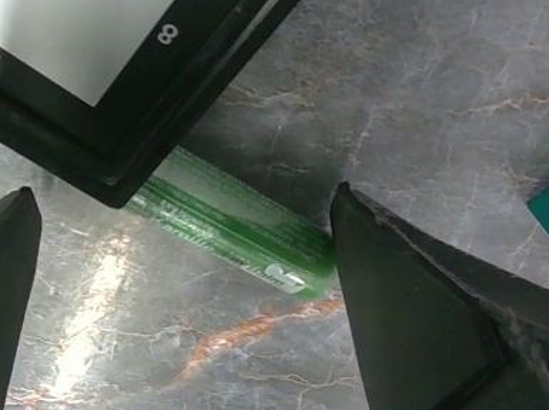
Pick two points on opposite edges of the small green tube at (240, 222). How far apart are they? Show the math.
Real size ≈ 1.7 cm
Edges: (223, 256), (256, 192)
Size in pixels = sqrt((256 - 223)^2 + (256 - 192)^2) = 72 px
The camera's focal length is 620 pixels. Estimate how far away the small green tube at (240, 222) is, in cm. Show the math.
Distance = focal length * real size / size in pixels = 620 * 1.7 / 72 = 14.6 cm
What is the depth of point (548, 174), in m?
0.151
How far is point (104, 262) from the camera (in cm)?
17.0
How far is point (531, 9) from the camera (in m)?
0.131
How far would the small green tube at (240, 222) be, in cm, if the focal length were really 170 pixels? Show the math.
Distance = focal length * real size / size in pixels = 170 * 1.7 / 72 = 4.0 cm
